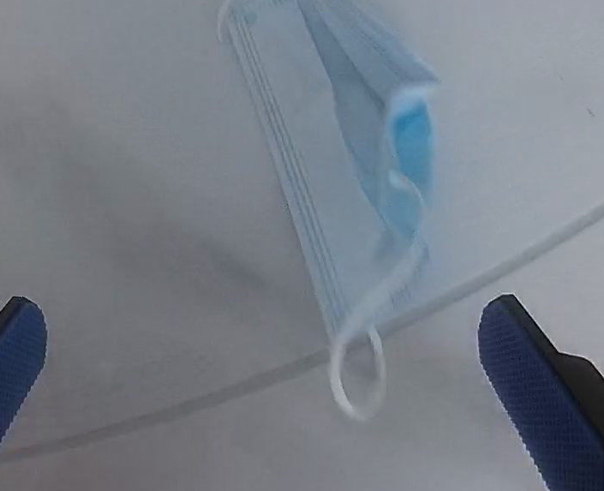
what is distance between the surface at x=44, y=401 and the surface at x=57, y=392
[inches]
They're about 0.3in apart.
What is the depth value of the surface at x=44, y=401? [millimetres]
208mm or so.
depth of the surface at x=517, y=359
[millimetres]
Somewhere near 96mm.
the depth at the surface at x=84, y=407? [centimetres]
20.5cm or so.
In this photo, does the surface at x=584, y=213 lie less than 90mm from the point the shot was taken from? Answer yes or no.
No
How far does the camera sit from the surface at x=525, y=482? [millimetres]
Roughly 171mm from the viewpoint.
